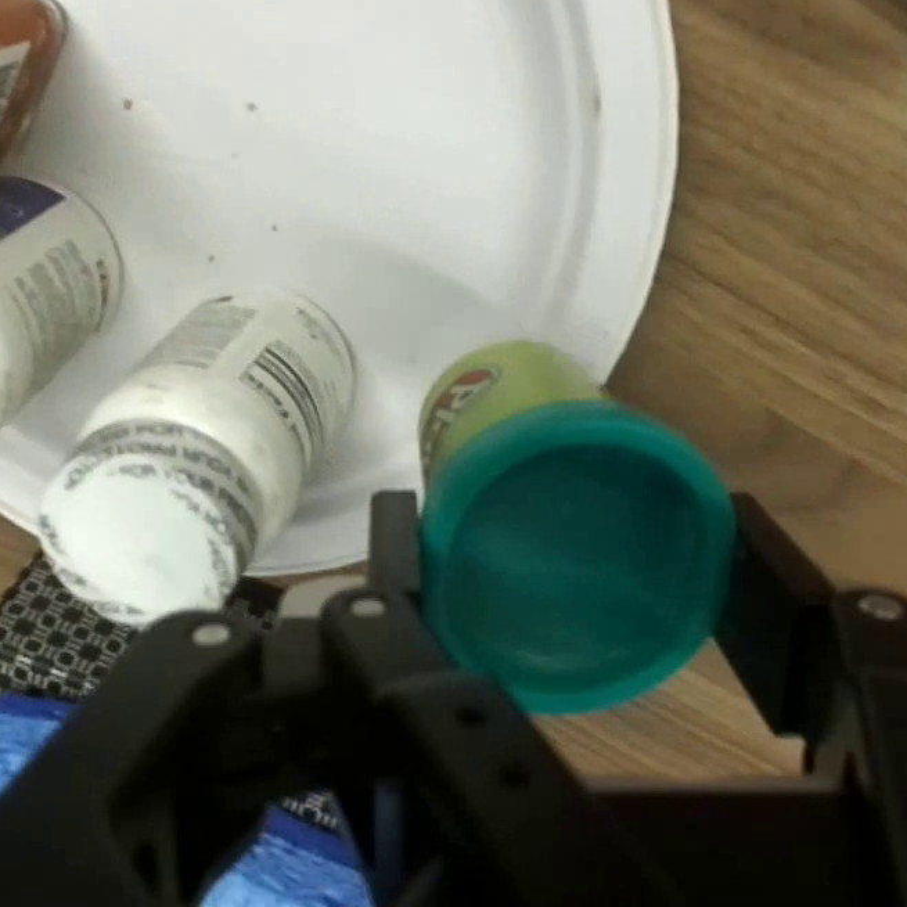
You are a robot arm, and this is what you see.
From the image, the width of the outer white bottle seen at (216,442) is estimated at 4.3 centimetres.
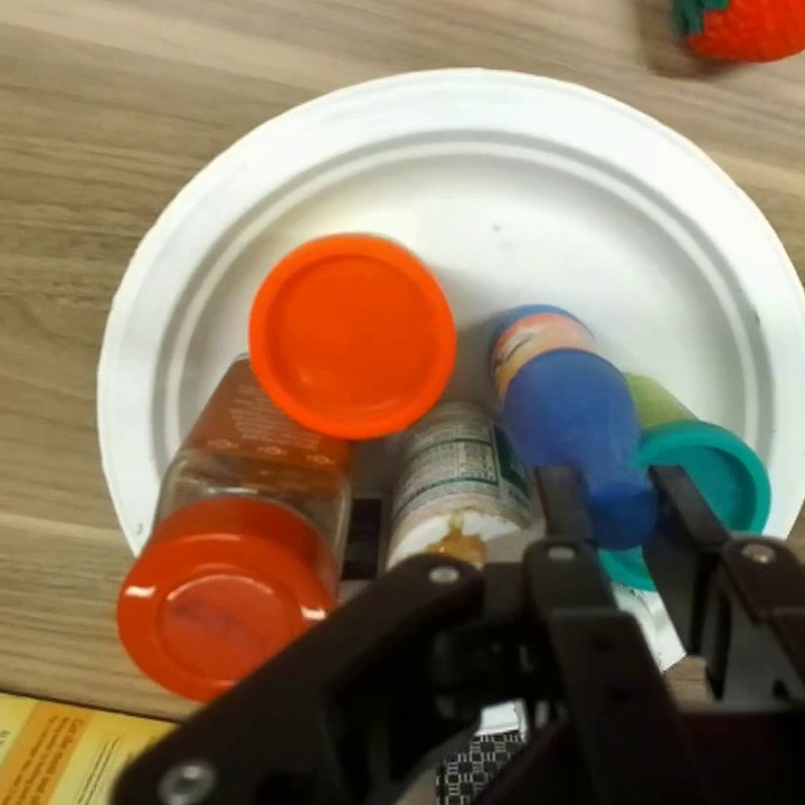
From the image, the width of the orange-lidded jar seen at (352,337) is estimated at 5.0 centimetres.
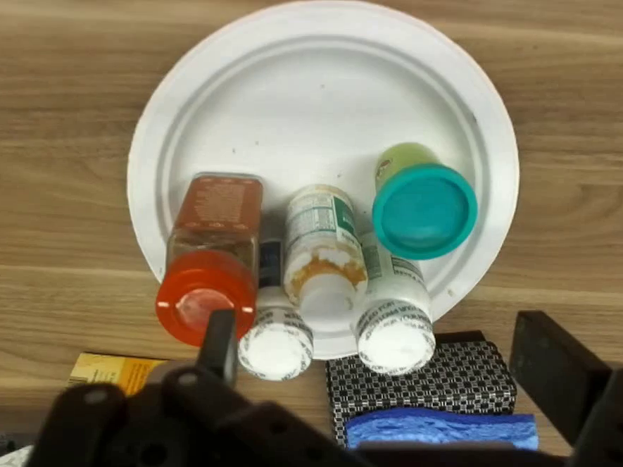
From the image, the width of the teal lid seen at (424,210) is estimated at 4.9 centimetres.
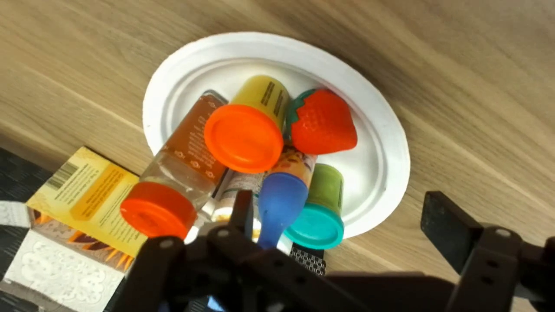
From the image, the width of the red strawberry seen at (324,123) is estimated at 4.2 centimetres.
